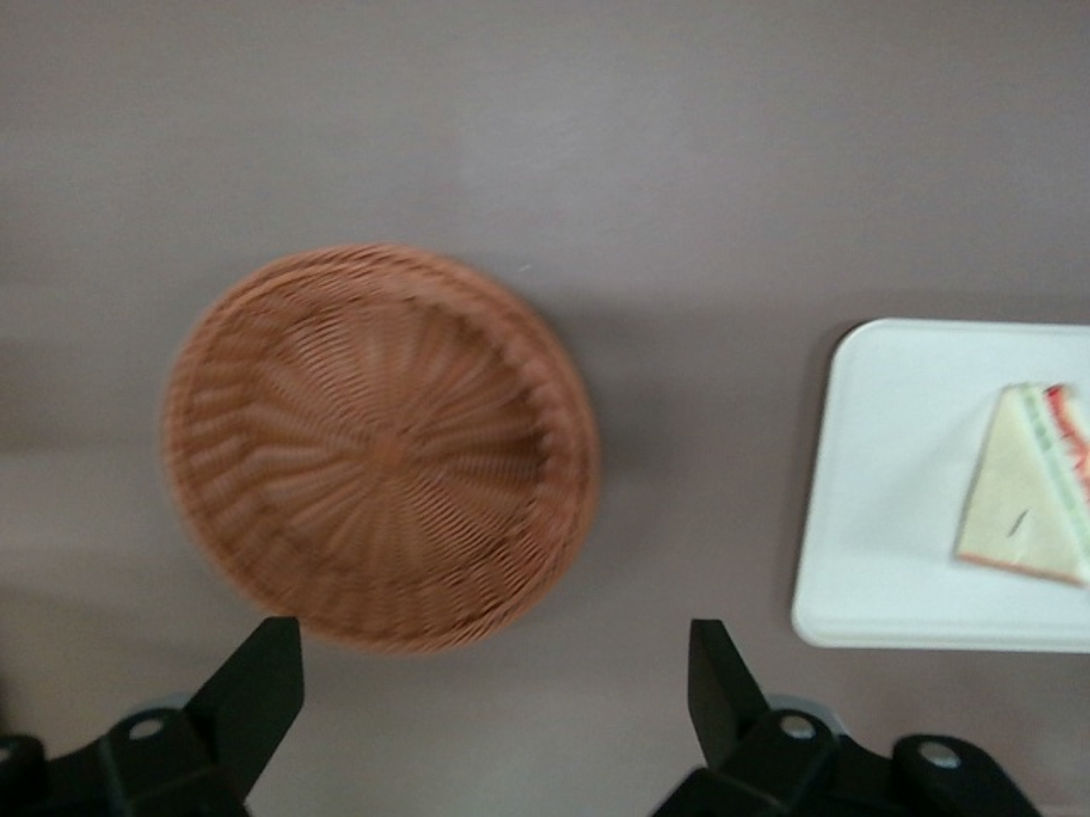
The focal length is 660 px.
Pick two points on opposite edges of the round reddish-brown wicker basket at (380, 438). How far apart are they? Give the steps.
Real span: about 28.7 cm
Opposite edges: (188, 342), (576, 548)
Apparent span = sqrt((576 - 188)^2 + (548 - 342)^2) = 439 px
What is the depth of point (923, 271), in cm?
46.0
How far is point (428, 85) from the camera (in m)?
0.428
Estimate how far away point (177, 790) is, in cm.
8.5
